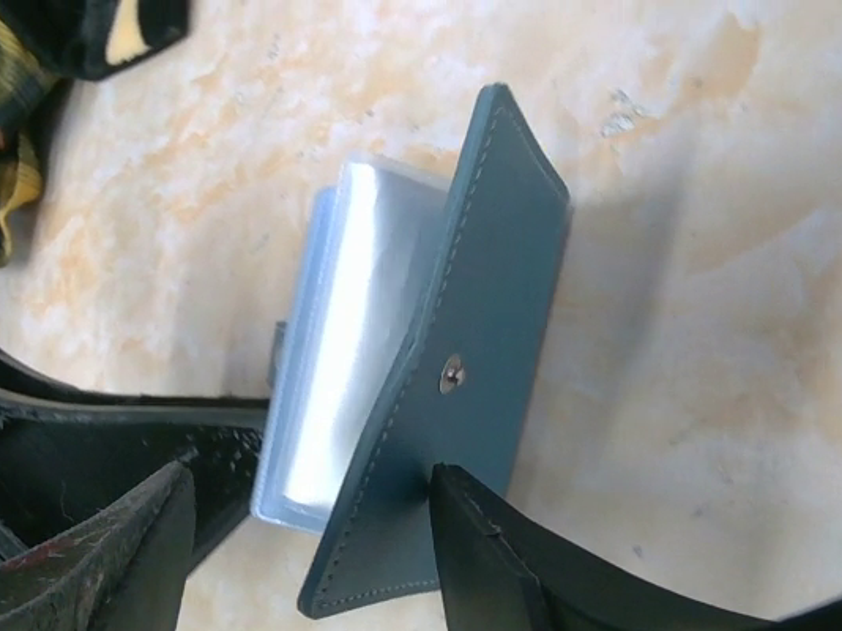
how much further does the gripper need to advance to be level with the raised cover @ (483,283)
2.5 cm
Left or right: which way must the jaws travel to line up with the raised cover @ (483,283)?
right
